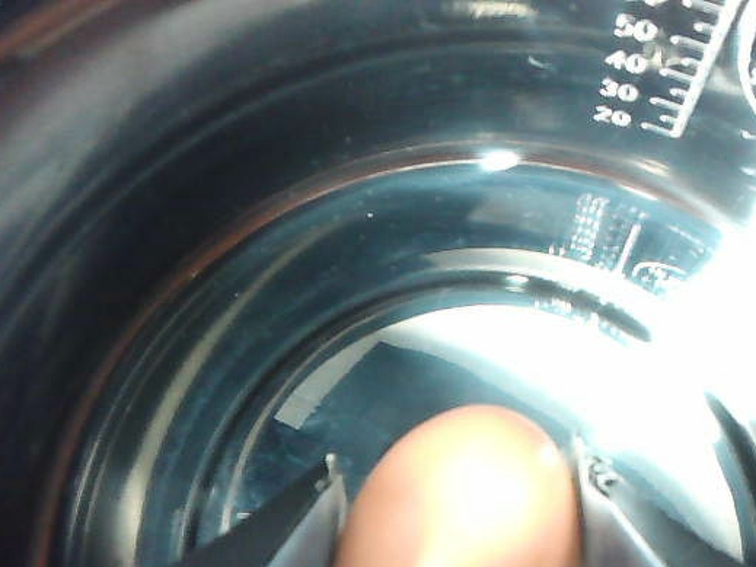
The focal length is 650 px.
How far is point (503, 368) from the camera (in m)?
0.18
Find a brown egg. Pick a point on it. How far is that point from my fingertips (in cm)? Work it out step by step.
Where the fingertips would meet: at (458, 474), depth: about 13.4 cm
Brown egg: at (458, 545), depth: about 10.0 cm
Ahead = object depth - fingertip depth = 10.0 - 13.4 = -3.4 cm
Right of the fingertips: about 0.0 cm
Down from the fingertips: about 0.4 cm
Total distance = sqrt(ahead^2 + right^2 + down^2) = sqrt((-3.4)^2 + 0.0^2 + 0.4^2) = 3.4 cm
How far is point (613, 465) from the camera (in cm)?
17.0
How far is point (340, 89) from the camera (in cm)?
11.8
